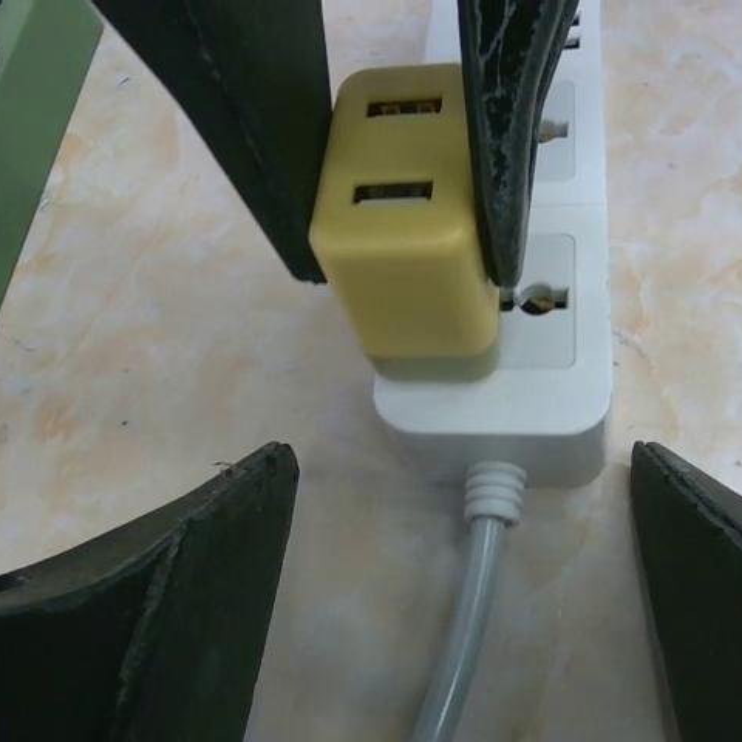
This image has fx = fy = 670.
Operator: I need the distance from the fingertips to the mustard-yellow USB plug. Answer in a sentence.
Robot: Measured at the fingertips, my distance to the mustard-yellow USB plug is 2.6 inches.
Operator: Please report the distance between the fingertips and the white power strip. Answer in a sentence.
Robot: The white power strip lies roughly 1.1 inches from the fingertips.
